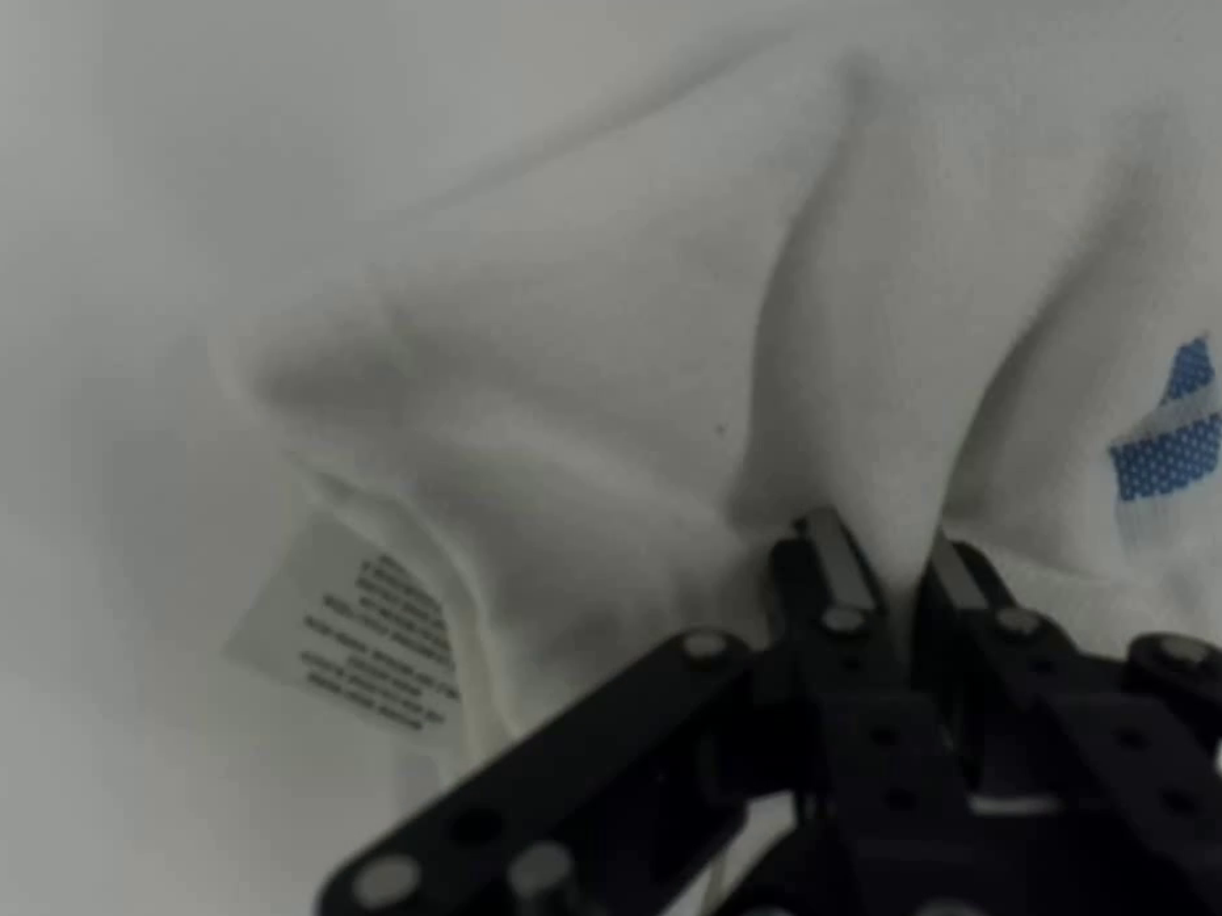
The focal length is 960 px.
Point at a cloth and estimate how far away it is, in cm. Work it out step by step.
Pixel: (815, 297)
Endpoints: (283, 445), (1189, 294)
Size in pixels = sqrt((1189 - 283)^2 + (445 - 294)^2) = 918 px
True size: about 14.4 cm
Depth = focal length * true size / size in pixels = 960 * 14.4 / 918 = 15.1 cm
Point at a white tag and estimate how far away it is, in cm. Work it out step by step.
Pixel: (343, 625)
Endpoints: (270, 581), (457, 690)
Size in pixels = sqrt((457 - 270)^2 + (690 - 581)^2) = 216 px
True size: about 3.9 cm
Depth = focal length * true size / size in pixels = 960 * 3.9 / 216 = 17.3 cm
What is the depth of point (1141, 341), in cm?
15.2
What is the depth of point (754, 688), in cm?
11.9
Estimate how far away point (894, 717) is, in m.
0.10
